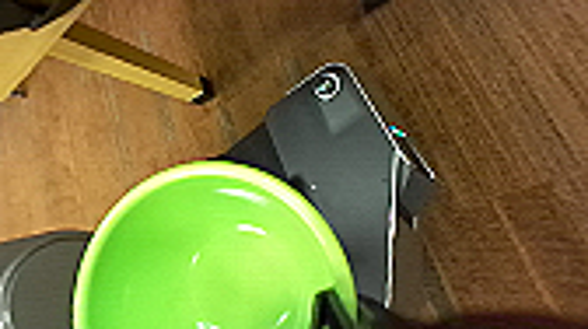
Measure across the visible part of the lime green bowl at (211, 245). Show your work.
Real span ≈ 12.5 cm
Edges: (89, 245), (337, 245)
Apparent span = 337 − 89 = 248 px
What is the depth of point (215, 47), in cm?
119.7
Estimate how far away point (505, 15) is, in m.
0.741
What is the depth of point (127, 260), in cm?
16.7
